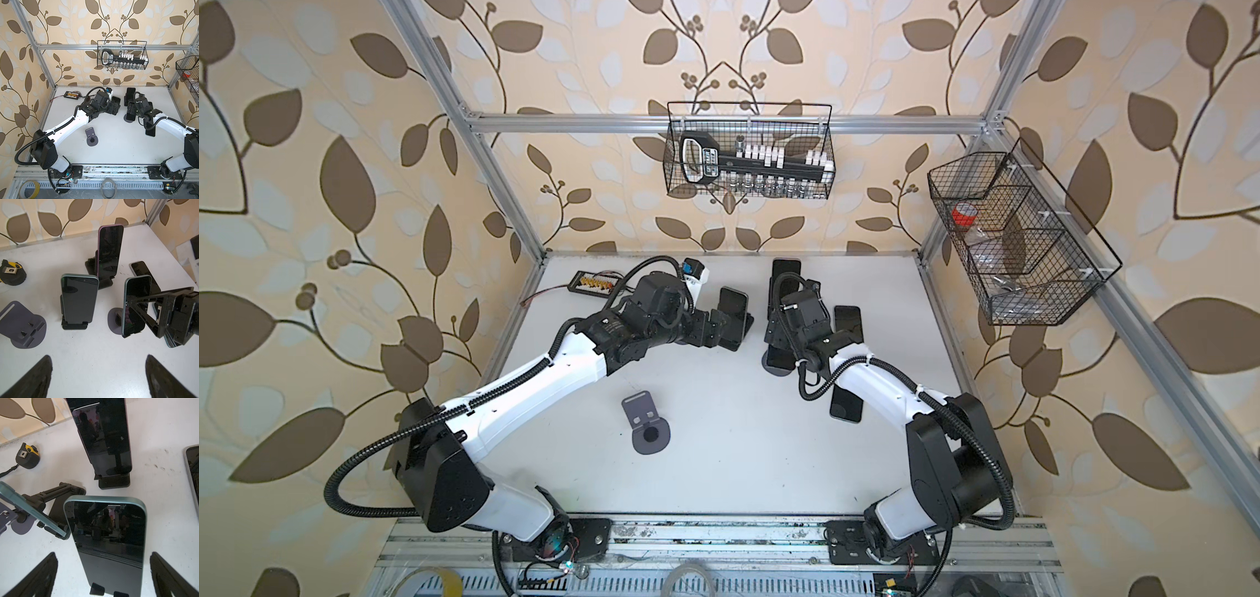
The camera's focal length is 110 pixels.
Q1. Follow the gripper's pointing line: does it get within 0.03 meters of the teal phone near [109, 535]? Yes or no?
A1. yes

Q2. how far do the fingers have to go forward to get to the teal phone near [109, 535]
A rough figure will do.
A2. about 0.01 meters

